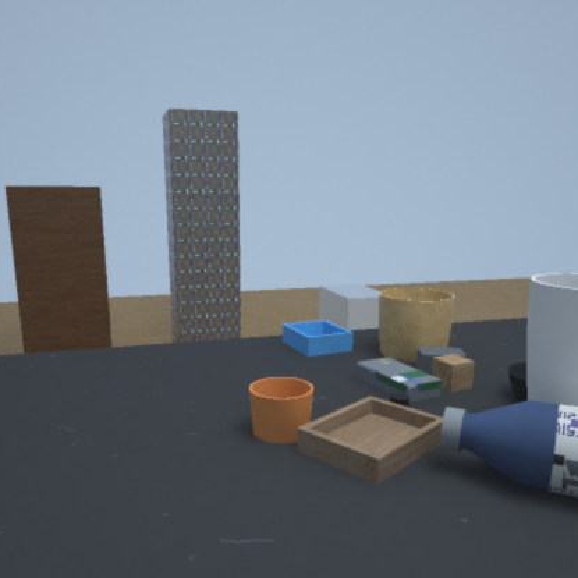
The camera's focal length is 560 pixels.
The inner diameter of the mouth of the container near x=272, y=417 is 0.05 metres.
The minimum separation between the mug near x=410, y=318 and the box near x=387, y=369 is 0.05 metres.
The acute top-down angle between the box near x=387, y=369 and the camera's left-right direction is 62 degrees.
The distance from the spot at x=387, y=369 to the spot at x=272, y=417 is 0.18 metres.
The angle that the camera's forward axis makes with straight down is 80 degrees.
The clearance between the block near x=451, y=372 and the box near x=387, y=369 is 0.02 metres.
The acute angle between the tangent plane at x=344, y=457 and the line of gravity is 0 degrees.
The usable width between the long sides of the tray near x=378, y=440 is 0.06 metres.
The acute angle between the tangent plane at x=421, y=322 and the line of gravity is 3 degrees.
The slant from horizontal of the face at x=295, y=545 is 0 degrees.
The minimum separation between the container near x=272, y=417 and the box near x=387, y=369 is 0.11 metres.
